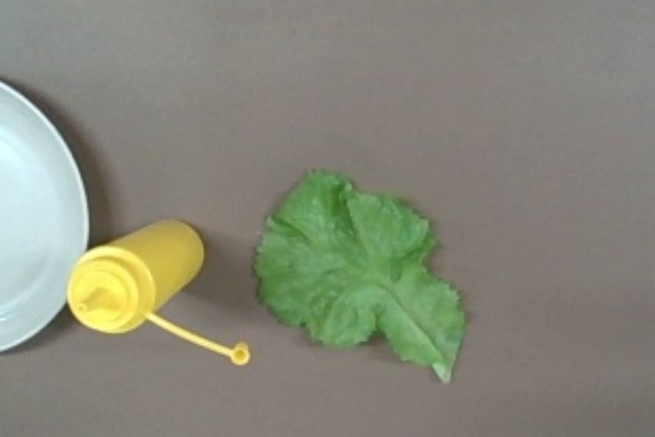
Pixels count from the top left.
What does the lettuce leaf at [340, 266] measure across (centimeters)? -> ~14.1 cm
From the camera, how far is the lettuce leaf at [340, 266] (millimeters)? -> ~564 mm
